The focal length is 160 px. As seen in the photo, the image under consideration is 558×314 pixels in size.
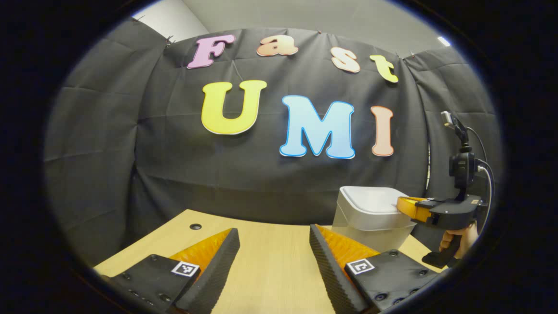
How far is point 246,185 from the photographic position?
70.7 cm

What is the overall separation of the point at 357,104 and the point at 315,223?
0.73 meters

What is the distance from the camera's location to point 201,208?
71.9cm

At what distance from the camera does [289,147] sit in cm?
69.6

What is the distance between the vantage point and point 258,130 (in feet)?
2.30

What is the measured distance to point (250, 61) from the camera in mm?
700

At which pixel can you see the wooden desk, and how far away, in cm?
(269, 263), 41.7 cm

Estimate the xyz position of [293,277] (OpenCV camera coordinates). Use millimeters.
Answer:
(56, 434, 345)

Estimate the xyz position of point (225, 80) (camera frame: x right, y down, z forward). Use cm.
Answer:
(-28.1, -47.3, 70.0)

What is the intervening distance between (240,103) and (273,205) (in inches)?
23.20

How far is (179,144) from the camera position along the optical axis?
70.0 centimetres

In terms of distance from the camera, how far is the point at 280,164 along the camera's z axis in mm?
702

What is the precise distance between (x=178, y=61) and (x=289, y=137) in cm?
99.2

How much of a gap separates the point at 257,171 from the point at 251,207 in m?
0.21

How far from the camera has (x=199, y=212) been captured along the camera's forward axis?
73.5cm
